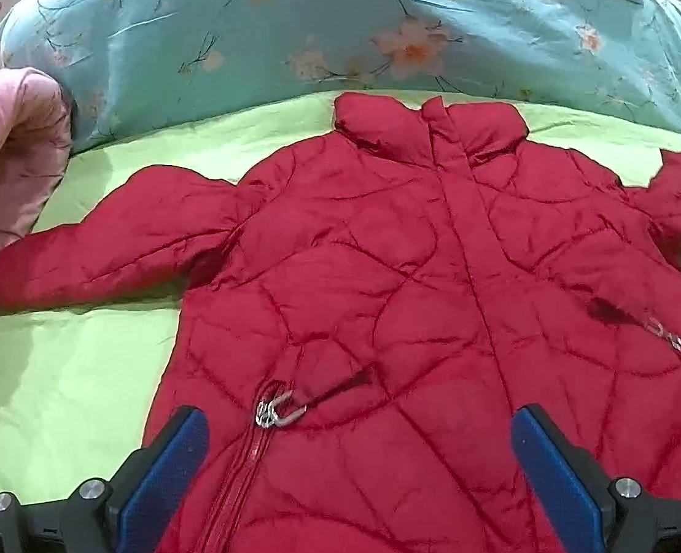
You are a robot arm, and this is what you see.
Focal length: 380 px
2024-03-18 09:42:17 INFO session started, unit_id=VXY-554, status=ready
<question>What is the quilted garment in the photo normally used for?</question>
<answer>Keeping the wearer warm.</answer>
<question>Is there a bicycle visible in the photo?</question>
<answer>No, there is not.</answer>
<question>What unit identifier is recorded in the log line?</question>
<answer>The recorded unit identifier is VXY-554.</answer>
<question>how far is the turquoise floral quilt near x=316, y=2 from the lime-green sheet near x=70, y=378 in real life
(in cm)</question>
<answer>52.8</answer>
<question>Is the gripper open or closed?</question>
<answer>Open.</answer>
